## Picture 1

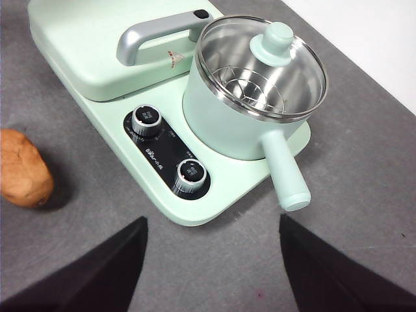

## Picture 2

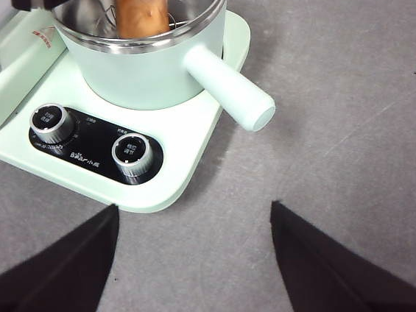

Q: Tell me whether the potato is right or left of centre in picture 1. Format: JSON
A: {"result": "left"}
